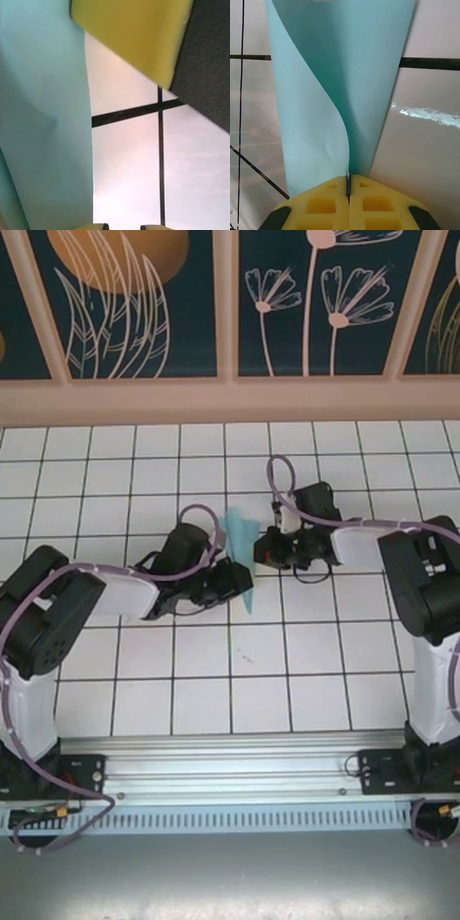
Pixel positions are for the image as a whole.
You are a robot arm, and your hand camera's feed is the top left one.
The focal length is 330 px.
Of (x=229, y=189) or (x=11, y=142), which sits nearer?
(x=11, y=142)

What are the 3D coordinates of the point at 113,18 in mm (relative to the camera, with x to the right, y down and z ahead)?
(0, -25, 86)

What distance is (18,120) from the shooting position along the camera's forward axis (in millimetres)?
86

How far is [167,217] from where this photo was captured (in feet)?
0.514

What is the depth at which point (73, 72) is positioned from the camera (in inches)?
3.97

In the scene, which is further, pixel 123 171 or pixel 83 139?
pixel 123 171

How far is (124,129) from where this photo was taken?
4.98 inches

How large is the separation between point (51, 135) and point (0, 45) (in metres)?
0.029

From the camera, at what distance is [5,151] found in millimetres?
85

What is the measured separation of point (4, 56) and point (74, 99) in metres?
0.027

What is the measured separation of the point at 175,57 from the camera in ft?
0.252

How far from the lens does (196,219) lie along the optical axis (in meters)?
0.181

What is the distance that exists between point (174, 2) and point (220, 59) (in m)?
0.017

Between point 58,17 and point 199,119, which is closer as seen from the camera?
point 58,17

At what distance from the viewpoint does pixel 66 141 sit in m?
0.099

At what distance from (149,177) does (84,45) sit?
0.065 m

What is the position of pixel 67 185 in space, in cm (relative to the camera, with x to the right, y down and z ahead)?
(-1.5, 2.2, 10.1)

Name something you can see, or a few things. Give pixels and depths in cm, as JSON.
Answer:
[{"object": "paper", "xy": [22, 67], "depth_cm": 8.5}]
